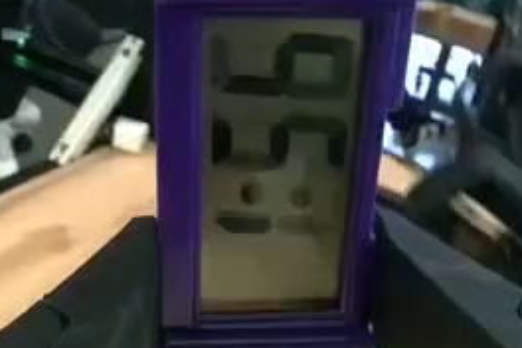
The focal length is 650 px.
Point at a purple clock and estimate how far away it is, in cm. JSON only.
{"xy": [281, 18], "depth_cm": 8.5}
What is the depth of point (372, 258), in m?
0.097
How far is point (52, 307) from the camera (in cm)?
7.4
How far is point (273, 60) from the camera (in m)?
0.087
